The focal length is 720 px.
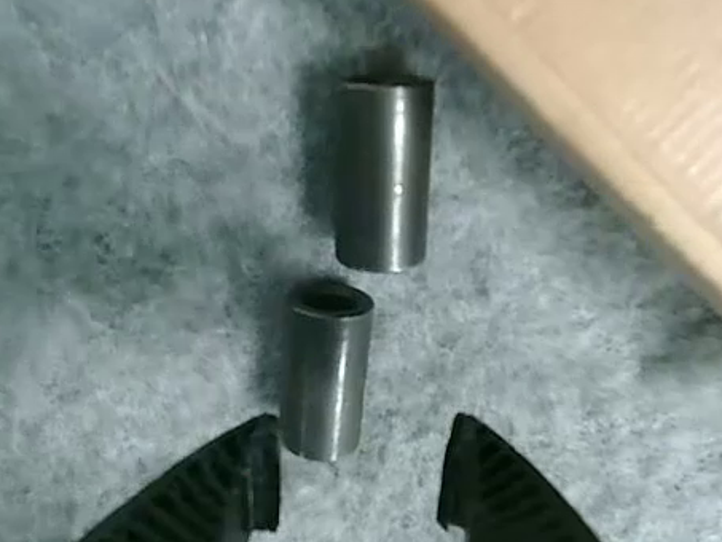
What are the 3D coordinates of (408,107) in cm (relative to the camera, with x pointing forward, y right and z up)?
(12.4, 0.8, 2.8)

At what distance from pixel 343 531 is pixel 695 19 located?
0.423 feet

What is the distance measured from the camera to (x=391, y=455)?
6.36 inches

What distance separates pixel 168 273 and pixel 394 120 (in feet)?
0.189

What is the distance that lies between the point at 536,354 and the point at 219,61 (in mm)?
87

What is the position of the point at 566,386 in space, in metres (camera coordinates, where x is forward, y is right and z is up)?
(0.156, 0.044, -0.025)

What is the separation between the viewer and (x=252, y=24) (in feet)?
0.435

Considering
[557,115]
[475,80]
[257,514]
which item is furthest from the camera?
[475,80]

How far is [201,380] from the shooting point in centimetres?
15.6

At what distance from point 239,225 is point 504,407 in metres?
0.069

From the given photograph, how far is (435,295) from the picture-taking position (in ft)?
0.491

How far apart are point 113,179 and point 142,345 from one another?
36 millimetres

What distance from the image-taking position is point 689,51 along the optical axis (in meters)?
0.134

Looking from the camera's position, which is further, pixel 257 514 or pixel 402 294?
pixel 402 294

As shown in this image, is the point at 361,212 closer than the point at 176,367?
Yes

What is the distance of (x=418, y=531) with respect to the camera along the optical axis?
16.8 cm

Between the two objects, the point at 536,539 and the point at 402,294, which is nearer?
the point at 536,539

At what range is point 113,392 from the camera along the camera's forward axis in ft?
0.515

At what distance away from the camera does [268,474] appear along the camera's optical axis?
0.379 feet

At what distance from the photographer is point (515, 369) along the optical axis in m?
0.155

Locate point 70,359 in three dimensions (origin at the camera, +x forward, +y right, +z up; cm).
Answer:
(15.4, -6.3, -1.9)

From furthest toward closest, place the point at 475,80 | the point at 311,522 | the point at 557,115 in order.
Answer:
the point at 311,522
the point at 475,80
the point at 557,115

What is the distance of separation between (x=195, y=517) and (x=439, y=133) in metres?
0.082
